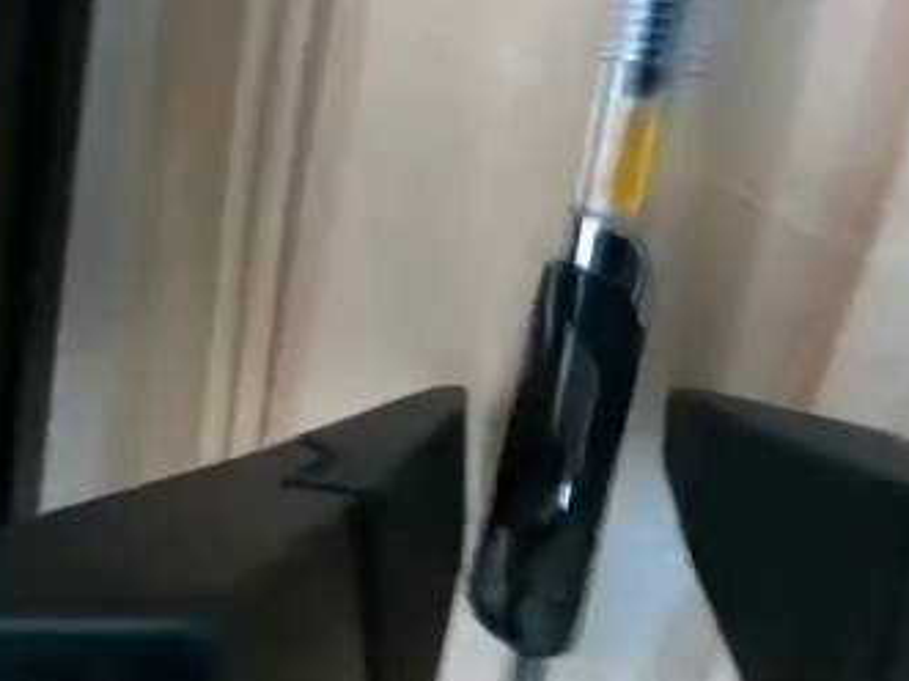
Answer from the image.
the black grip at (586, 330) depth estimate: 9 centimeters
